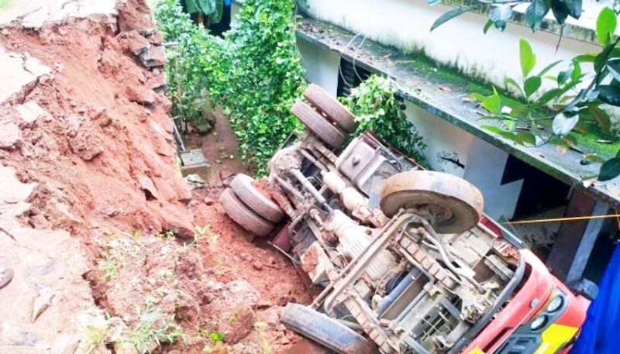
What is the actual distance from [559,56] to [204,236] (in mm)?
4032

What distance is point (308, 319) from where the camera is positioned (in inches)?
131

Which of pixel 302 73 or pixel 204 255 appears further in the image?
pixel 302 73

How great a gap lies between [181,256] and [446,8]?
5.21 metres

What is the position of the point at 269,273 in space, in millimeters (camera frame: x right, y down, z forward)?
(-441, 1049, 5191)

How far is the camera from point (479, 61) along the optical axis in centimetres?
598

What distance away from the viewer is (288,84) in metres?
7.36

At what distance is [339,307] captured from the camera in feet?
12.9

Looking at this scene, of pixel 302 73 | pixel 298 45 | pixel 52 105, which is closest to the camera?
pixel 52 105

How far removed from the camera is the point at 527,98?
181 cm

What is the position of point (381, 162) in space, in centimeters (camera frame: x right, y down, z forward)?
(75, -15, 501)

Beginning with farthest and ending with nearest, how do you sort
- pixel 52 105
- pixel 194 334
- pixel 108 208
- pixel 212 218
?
1. pixel 212 218
2. pixel 52 105
3. pixel 108 208
4. pixel 194 334

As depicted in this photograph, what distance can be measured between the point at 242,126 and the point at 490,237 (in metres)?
4.93

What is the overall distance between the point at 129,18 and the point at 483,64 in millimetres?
4163

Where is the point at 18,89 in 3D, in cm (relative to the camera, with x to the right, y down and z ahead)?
(-193, -58, 317)

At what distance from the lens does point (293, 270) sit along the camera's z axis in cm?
537

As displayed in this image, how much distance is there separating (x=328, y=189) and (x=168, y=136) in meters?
1.79

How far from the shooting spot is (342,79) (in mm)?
8273

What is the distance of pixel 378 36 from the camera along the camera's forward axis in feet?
24.7

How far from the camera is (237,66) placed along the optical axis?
798 centimetres

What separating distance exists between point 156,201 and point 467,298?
2235 millimetres

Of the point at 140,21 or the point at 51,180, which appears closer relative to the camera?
the point at 51,180

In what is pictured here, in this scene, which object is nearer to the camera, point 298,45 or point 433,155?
point 433,155
